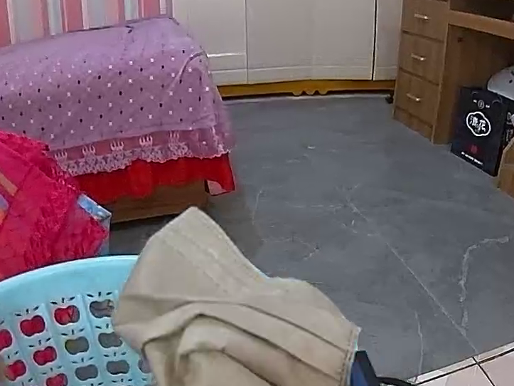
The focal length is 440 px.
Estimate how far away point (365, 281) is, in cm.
103.4
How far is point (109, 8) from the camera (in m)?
2.429
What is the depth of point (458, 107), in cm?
167.6
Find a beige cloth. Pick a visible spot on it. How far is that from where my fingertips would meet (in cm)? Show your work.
Where the fingertips would meet: at (270, 369), depth ≈ 12.9 cm
Beige cloth: at (239, 347), depth ≈ 10.9 cm
Ahead = object depth - fingertip depth = 10.9 - 12.9 = -2.0 cm
Right of the fingertips ≈ -0.8 cm
Down from the fingertips ≈ -1.2 cm
Straight-line distance = √(ahead² + right² + down²) = √((-2.0)² + (-0.8)² + (-1.2)²) = 2.5 cm
